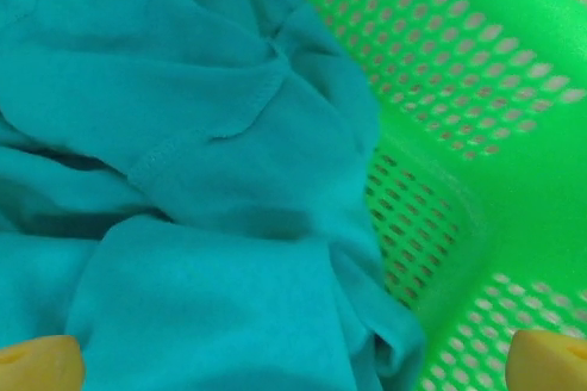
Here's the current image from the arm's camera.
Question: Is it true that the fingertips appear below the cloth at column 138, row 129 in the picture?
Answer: yes

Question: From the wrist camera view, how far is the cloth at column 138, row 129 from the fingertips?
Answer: 9.6 cm

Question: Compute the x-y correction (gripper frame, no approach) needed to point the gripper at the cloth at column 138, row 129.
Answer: 5.1 cm left, 2.1 cm up

